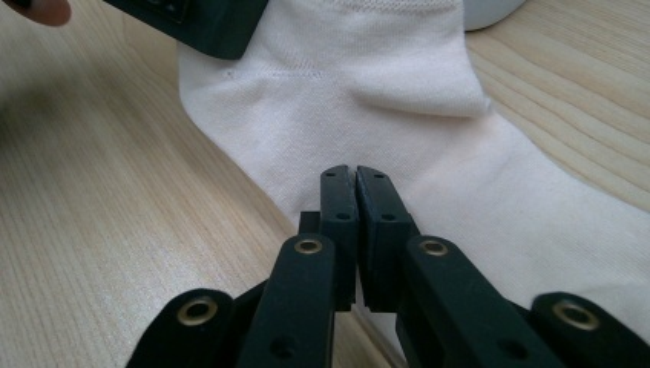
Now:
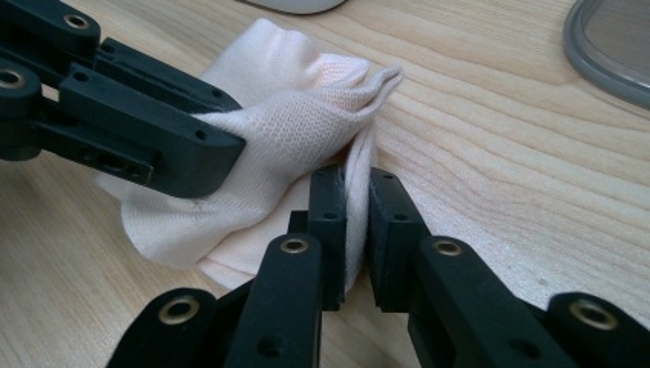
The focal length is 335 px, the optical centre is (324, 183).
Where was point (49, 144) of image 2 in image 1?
moved
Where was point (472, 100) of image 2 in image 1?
out of view
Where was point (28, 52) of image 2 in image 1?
moved
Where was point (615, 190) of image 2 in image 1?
out of view
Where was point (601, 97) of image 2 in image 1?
out of view
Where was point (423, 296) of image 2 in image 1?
on the gripper
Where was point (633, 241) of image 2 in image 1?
out of view
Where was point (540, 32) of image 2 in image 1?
out of view
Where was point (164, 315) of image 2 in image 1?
on the gripper
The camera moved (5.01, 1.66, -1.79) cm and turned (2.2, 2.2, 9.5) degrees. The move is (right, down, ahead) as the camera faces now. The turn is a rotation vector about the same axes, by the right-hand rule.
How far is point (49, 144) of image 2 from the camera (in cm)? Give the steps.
Match in image 1: it moved, so can't triangulate
Depth by eye ≈ 7.7 cm
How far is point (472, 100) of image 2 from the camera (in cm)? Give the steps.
Match in image 1: out of view, so can't triangulate
Depth by eye ≈ 13.2 cm
